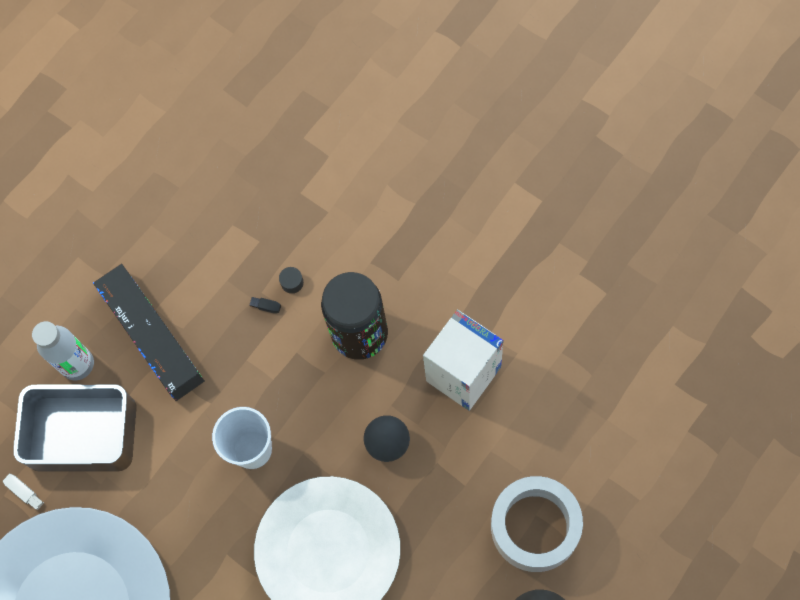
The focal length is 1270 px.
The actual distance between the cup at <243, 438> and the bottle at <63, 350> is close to 0.24 metres.
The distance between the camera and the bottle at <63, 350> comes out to 1.54 metres.
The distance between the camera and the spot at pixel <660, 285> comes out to 1.63 metres.
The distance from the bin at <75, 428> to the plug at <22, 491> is 0.10 metres.
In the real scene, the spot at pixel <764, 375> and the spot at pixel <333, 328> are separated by 0.54 metres, point to point.
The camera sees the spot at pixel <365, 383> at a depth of 1.61 metres.
